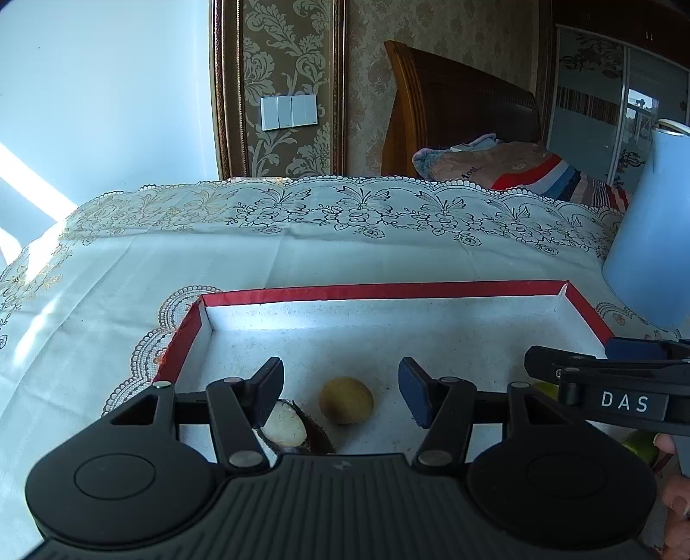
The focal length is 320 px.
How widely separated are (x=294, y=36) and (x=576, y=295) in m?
0.848

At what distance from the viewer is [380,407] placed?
0.187 metres

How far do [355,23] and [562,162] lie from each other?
142.4 cm

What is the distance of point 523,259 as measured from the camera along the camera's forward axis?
336 mm

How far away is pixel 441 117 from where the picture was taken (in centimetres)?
107.5

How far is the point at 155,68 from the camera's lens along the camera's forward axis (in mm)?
519

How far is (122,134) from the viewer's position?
22.13 inches

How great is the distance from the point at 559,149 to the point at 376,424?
12.102ft

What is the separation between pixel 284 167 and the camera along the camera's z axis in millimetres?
842

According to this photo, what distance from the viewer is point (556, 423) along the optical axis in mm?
69

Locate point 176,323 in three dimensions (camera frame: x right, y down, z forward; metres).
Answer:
(-0.137, 0.030, 0.244)

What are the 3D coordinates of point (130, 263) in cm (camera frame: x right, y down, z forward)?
(-24.2, -2.7, 31.3)

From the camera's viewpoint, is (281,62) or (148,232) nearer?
(148,232)

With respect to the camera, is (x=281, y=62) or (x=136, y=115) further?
(x=281, y=62)

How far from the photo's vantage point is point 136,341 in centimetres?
22.2

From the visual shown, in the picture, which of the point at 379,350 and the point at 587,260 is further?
the point at 587,260

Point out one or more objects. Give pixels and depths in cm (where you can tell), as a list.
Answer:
- small brown-green round fruit (346, 399): 16.8 cm
- shallow tray (276, 295): 22.5 cm
- dark shell (286, 430)

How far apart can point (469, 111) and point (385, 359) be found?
4.657 feet
